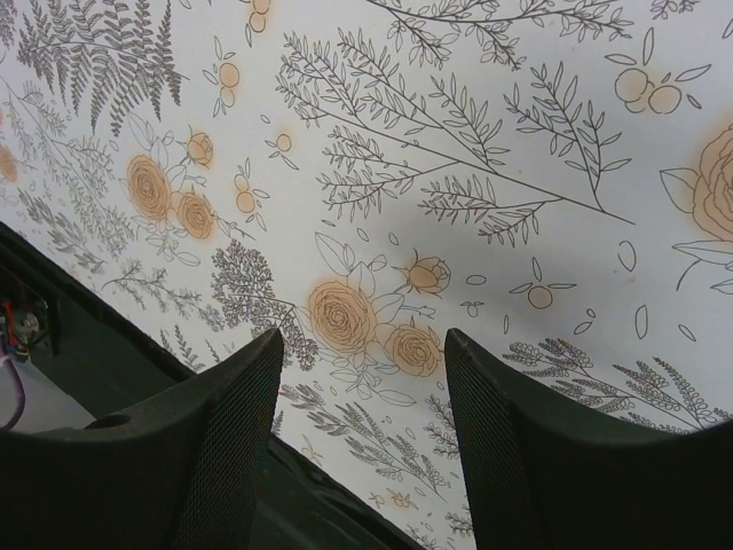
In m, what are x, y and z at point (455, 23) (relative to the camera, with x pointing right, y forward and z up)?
(0.031, 0.156, 0.089)

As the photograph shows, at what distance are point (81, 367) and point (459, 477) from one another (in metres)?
0.36

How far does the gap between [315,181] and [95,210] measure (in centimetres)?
19.2

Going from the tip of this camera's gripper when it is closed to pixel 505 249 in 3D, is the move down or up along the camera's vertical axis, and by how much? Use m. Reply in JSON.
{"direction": "up", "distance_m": 0.031}

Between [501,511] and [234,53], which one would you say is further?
[234,53]

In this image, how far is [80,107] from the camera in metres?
0.28

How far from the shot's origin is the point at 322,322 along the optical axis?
0.768 feet

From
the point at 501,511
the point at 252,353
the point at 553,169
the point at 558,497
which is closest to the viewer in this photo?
the point at 558,497

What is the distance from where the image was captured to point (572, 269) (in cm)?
16.3

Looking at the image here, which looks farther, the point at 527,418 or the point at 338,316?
the point at 338,316

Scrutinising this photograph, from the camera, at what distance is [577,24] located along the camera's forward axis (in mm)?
138

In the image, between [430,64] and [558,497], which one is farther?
[430,64]

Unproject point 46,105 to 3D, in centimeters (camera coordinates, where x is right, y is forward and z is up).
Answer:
(-21.4, 29.7, 11.6)

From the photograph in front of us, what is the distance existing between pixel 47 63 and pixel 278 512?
0.33 meters

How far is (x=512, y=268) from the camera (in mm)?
174

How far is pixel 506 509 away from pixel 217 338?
0.24 m

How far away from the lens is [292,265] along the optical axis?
0.23 metres

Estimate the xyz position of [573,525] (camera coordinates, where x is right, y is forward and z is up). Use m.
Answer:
(0.028, 0.061, -0.033)

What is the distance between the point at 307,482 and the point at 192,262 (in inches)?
6.18

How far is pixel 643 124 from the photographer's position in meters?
0.14

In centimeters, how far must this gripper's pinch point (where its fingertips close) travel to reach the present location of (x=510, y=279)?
6.6

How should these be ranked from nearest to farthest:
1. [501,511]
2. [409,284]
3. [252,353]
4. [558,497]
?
[558,497], [501,511], [252,353], [409,284]

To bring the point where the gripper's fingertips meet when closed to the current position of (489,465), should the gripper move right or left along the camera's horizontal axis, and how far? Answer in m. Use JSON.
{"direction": "right", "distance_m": 0.027}

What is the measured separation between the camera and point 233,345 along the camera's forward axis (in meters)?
0.28

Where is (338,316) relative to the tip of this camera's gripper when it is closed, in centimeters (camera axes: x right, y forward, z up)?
(-1.3, 7.8, 0.1)

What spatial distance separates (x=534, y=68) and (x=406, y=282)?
9.6 cm

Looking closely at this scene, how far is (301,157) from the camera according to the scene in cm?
20.7
